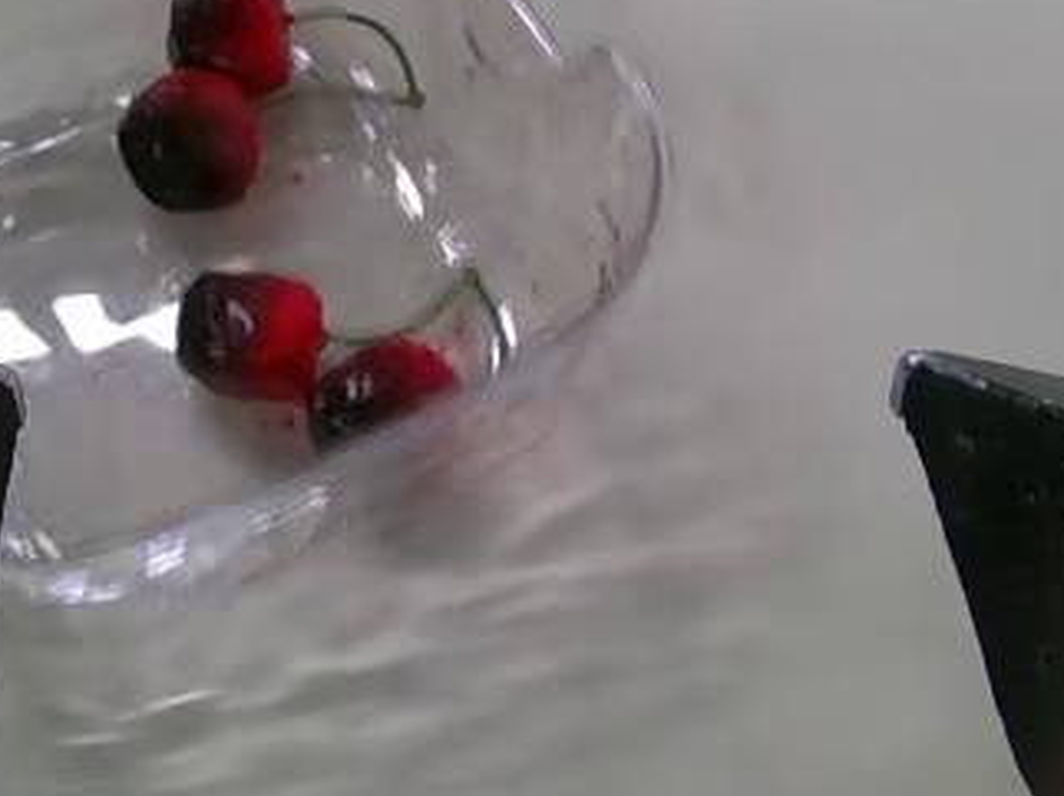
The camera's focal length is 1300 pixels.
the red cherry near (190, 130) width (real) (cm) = 3.0
